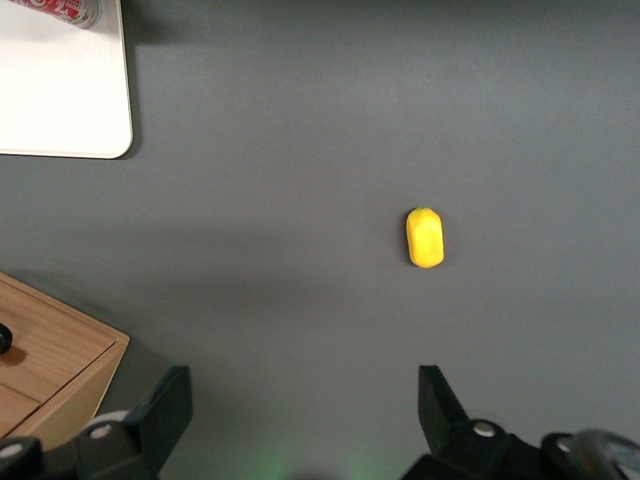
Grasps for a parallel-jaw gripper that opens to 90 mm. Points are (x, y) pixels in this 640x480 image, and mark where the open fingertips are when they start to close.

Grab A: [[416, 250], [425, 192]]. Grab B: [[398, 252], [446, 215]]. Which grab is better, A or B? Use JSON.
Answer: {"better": "B", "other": "finger_hits_object"}

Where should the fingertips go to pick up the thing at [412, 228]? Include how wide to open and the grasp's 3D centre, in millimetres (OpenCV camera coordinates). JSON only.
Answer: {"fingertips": [[398, 237], [444, 232]], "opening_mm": 62, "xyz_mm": [131, -7, 520]}

